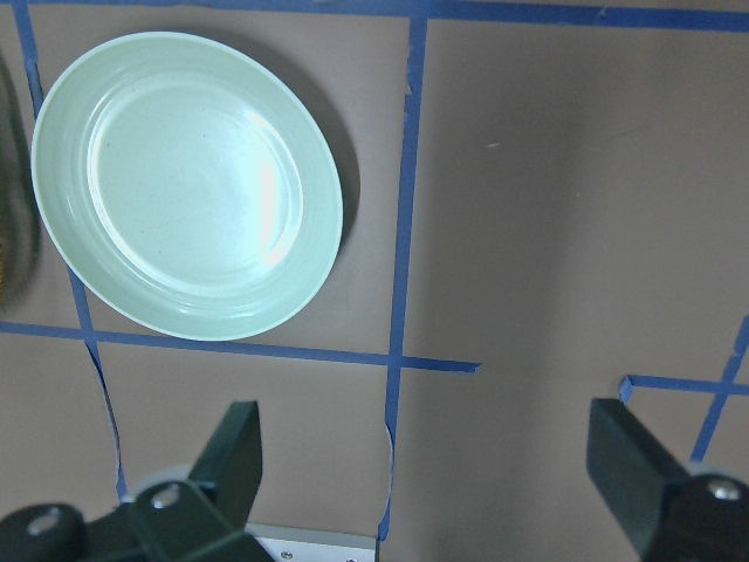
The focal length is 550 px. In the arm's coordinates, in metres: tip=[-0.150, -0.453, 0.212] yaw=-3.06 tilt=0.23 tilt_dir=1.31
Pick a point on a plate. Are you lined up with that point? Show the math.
Plate: at (189, 186)
Spot straight below the gripper: (432, 203)
Gap right in the picture ≈ -0.158 m
Gap up in the picture ≈ 0.013 m
Picture right, in the arm's axes = (cos(yaw), sin(yaw)) = (cos(-3.06), sin(-3.06)) = (-0.997, -0.082)
Picture up, in the arm's axes = (-sin(yaw), cos(yaw)) = (0.082, -0.997)
Move = gap right × picture right + gap up × picture up = -0.158 × (-0.997, -0.082) + 0.013 × (0.082, -0.997) = (0.159, 0.000) m
Target = tip + move = (-0.150, -0.453) + (0.159, 0.000) = (0.009, -0.453) m
Length of the move = √(0.159² + 0.000²) = 0.159 m
Lined up (within 0.02 m)? 0.159 ≥ 0.02, so no
